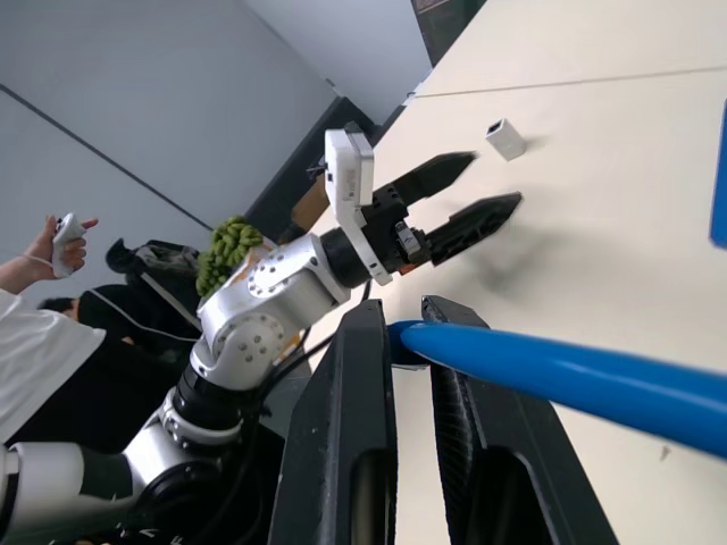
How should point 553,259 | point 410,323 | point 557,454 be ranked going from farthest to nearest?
point 553,259 → point 410,323 → point 557,454

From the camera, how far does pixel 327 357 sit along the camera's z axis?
0.242 feet

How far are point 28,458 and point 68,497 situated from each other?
3.9 centimetres

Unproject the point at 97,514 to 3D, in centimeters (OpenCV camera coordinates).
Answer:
(-18.5, 17.3, 31.4)

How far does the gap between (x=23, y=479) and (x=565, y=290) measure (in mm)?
375

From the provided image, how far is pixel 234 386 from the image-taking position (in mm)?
335

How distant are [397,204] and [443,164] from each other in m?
0.07

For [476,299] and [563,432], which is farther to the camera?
[476,299]

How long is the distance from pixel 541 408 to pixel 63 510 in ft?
1.17

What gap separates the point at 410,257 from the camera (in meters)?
0.31

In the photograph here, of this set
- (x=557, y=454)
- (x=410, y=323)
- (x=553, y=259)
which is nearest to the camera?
(x=557, y=454)

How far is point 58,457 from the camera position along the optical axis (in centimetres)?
31.5

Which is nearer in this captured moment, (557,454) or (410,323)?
(557,454)

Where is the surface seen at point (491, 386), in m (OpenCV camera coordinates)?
(0.020, 0.017, 0.067)

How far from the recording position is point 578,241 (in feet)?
0.98

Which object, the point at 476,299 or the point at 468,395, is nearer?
the point at 468,395

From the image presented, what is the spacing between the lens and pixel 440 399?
79mm

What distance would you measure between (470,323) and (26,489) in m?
0.34

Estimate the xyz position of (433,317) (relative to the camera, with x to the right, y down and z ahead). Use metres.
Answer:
(0.015, 0.009, 0.092)

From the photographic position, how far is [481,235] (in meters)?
0.33

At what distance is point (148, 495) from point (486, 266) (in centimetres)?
31.1

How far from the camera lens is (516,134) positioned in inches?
15.96

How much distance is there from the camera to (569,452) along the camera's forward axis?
0.198ft
